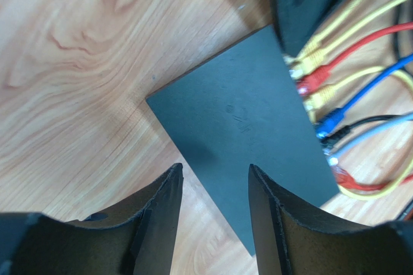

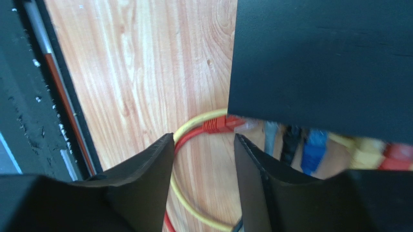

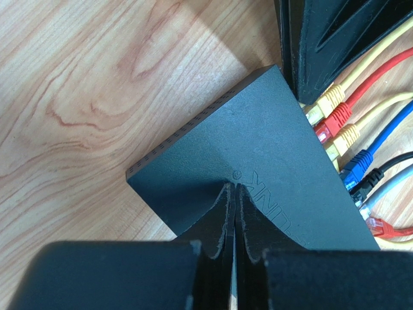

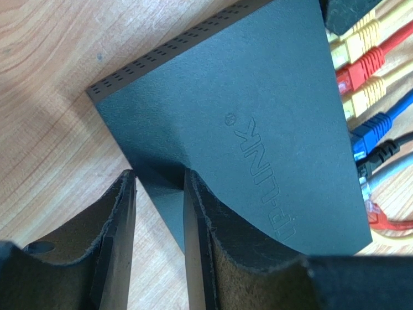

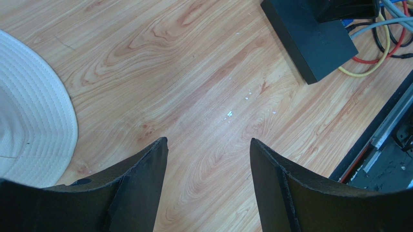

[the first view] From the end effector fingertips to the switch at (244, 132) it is 0.046 meters.
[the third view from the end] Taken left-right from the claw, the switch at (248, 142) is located 0.007 meters right.
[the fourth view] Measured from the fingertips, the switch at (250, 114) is 0.047 meters away.
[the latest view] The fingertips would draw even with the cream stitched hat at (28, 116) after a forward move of 0.058 meters.
